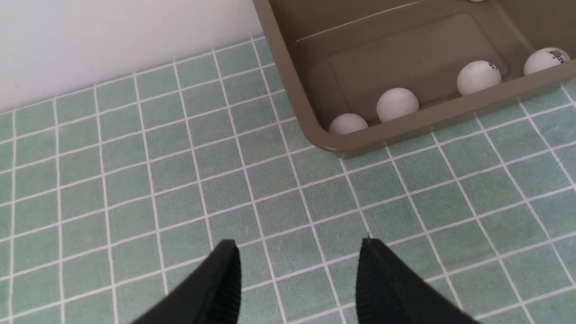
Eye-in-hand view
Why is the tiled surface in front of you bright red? The tiled surface isn't red; it is a greyish green with pale lines.
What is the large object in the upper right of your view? It is a brown, open-topped box or tray.
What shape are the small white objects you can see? Round, like balls
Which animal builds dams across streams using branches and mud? Beavers build dams across streams using branches and mud.
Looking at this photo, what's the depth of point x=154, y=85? approximately 473 mm
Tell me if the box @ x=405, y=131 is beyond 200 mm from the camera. yes
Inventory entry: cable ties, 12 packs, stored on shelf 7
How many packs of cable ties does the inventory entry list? 12 packs
